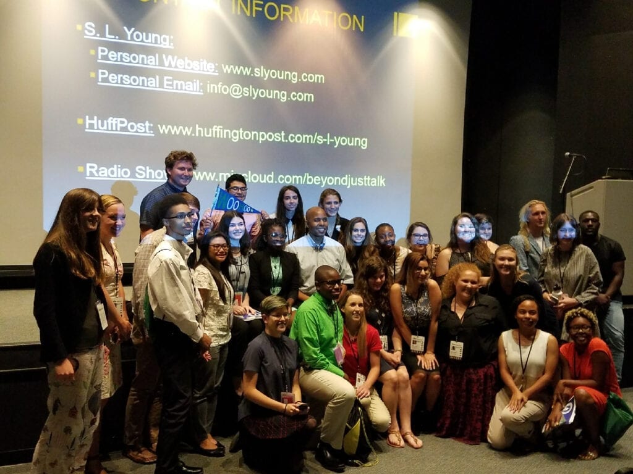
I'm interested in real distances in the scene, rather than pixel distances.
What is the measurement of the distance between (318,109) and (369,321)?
9.37 ft

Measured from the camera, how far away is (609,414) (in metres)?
3.63

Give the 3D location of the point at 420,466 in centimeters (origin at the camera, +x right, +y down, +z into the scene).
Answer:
(58, 128, 338)

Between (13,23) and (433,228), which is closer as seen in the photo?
(13,23)

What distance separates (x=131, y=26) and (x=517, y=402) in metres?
4.22

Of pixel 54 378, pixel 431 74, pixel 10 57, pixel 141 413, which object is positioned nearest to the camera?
pixel 54 378

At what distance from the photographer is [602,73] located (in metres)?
6.72

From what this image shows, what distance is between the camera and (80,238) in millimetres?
2420

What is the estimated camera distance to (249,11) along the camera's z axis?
572 cm

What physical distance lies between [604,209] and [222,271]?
3.50 meters

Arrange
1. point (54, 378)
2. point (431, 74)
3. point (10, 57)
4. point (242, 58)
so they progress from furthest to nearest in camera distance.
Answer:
point (431, 74) > point (242, 58) > point (10, 57) > point (54, 378)

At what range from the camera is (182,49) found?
17.7 ft

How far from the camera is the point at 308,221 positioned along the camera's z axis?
4.22 meters

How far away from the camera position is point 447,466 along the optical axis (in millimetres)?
3400

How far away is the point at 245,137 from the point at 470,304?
278 cm

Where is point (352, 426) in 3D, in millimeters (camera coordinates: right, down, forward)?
(202, 1061, 3393)

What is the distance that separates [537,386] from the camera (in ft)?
12.0

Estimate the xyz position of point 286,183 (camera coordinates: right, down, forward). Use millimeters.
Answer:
(-291, -519, 5898)

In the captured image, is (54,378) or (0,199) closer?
(54,378)

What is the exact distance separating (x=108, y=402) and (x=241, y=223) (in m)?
1.30

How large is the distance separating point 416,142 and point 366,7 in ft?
4.97

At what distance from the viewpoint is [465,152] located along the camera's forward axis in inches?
298

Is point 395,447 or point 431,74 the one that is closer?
point 395,447
